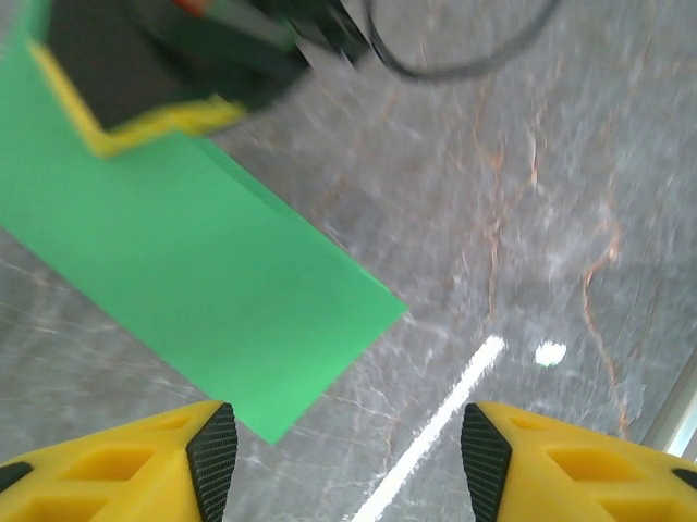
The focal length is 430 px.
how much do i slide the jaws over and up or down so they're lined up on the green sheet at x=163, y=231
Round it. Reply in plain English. Adjust 7 cm left and 1 cm up.
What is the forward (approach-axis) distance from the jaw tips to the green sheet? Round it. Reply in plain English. 8 cm ahead.
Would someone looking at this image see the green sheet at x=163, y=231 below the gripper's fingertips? No.
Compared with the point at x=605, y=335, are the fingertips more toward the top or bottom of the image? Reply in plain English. The fingertips are closer to the bottom edge than the point at x=605, y=335.
